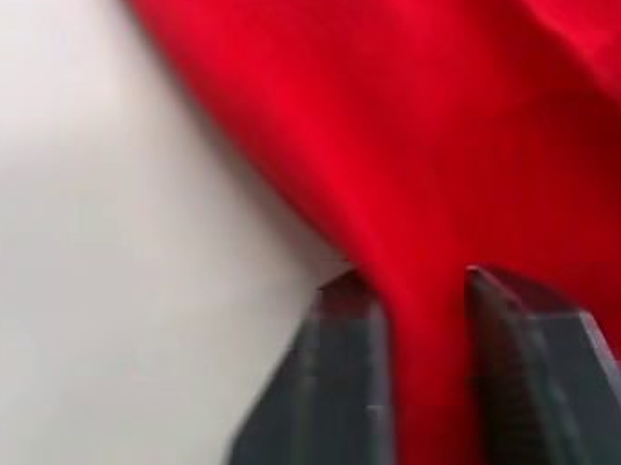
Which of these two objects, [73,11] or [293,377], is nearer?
[293,377]

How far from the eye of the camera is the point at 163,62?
0.423 ft

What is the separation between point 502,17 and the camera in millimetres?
116

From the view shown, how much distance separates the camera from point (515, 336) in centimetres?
7.2

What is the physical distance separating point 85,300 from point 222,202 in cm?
2.5

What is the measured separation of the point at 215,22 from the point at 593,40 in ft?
0.205

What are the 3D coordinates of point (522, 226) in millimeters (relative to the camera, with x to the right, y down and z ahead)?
(31, -1, 102)

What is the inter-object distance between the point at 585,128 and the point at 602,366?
5.1cm

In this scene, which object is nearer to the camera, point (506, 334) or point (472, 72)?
point (506, 334)

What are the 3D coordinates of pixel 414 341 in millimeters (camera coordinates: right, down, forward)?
(13, 13, 85)

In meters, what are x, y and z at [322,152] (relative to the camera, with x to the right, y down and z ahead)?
(0.002, -0.011, 0.102)

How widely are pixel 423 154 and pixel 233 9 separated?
43mm

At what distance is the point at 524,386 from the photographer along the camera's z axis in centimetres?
6.9

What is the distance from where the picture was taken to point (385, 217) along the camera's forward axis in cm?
9.7

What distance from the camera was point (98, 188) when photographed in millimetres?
114

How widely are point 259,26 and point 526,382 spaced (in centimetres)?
7.5

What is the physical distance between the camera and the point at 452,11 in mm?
119

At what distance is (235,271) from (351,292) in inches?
1.33

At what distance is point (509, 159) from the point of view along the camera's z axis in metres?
0.108

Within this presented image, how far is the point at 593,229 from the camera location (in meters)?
0.101

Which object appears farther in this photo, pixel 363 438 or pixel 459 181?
pixel 459 181
